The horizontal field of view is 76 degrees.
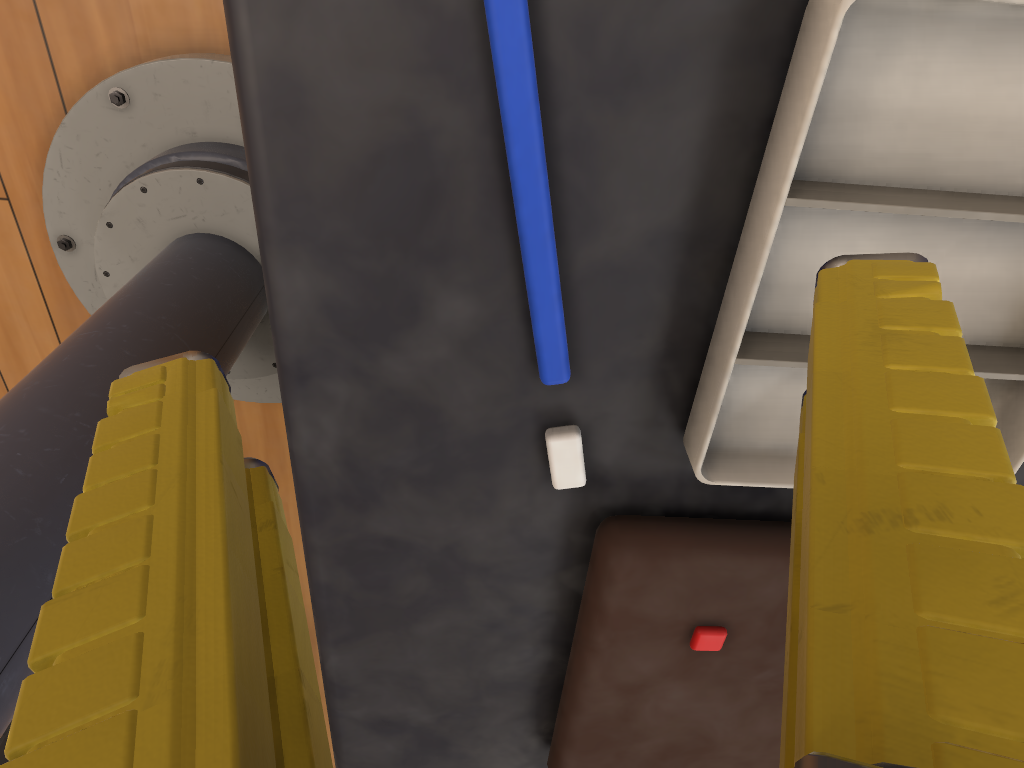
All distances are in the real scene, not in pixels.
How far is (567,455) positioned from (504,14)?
187 millimetres

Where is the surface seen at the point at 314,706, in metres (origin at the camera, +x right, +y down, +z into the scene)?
(-0.032, 0.053, 0.107)

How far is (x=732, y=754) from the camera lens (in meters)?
0.44

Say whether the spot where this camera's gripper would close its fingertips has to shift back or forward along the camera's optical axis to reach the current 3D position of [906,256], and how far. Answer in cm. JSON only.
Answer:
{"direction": "back", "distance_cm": 2.5}

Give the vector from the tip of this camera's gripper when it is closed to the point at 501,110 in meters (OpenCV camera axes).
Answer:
(-0.006, -0.097, 0.082)

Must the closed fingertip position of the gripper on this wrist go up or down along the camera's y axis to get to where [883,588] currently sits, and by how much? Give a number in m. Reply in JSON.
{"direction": "down", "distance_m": 0.020}

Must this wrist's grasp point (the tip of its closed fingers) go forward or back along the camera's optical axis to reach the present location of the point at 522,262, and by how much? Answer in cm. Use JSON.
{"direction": "forward", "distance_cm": 12.2}

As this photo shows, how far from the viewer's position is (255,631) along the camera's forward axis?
87mm

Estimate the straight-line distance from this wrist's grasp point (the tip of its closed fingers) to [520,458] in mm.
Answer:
184

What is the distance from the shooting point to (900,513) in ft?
0.24

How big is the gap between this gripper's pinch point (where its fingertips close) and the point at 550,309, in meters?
0.13

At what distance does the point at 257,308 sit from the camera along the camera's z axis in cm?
85.8

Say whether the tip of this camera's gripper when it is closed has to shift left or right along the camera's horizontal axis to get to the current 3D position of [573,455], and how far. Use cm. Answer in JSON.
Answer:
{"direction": "right", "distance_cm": 2.8}

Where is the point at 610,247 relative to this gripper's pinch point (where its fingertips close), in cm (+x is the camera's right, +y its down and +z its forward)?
(3.8, -5.6, 11.9)

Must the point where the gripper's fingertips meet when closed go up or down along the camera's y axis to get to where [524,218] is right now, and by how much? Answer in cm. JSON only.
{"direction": "up", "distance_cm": 6.4}

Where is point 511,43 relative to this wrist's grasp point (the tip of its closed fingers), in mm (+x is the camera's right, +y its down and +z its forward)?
(-2, -113, 69)

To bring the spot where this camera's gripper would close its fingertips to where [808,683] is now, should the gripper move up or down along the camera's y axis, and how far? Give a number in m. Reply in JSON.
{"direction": "down", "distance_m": 0.027}

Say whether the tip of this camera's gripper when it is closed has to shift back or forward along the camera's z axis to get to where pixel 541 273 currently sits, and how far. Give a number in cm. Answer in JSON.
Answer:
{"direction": "forward", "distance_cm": 11.5}

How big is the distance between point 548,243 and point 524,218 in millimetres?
14
